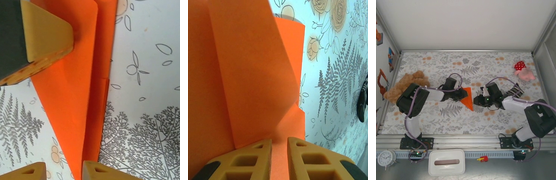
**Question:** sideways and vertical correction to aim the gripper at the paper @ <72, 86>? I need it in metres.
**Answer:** Translate 0.006m to the right and 0.020m up.

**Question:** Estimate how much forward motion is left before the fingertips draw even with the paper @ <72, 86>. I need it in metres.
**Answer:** That'd be 0.069m.

